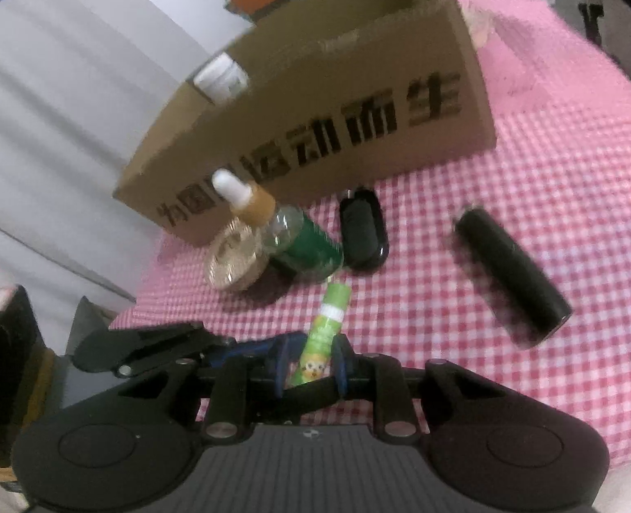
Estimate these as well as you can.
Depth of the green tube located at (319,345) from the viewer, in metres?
I'd estimate 0.160 metres.
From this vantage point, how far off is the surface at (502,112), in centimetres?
Roughly 18.1 centimetres from the viewpoint.
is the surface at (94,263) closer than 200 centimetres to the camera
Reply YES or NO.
YES
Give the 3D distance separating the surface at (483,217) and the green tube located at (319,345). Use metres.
Estimated: 0.112 metres.
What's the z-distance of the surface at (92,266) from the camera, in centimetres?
I'd say 92.7 centimetres.
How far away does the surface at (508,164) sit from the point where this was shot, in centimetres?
Roughly 16.3 centimetres.
